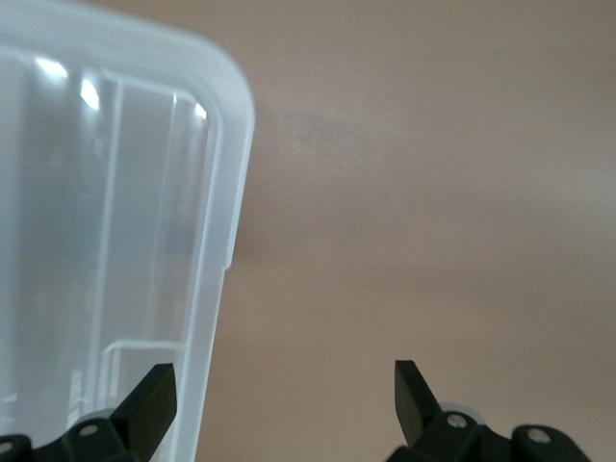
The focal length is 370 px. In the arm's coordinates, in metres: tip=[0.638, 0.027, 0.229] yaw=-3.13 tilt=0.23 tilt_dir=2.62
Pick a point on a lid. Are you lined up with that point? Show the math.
Lid: at (127, 115)
Where the gripper would land: (253, 240)
Error right in the picture ≈ -0.107 m
Error up in the picture ≈ 0.123 m
Picture right, in the arm's axes = (cos(yaw), sin(yaw)) = (cos(-3.13), sin(-3.13)) = (-1.000, -0.012)
Picture up, in the arm's axes = (-sin(yaw), cos(yaw)) = (0.012, -1.000)
Move = error right × picture right + error up × picture up = -0.107 × (-1.000, -0.012) + 0.123 × (0.012, -1.000) = (0.108, -0.122) m
Goal = tip + move = (0.638, 0.027) + (0.108, -0.122) = (0.746, -0.095) m
Length of the move = √(0.108² + (-0.122)²) = 0.163 m
Lined up (within 0.02 m)? 0.163 ≥ 0.02, so no
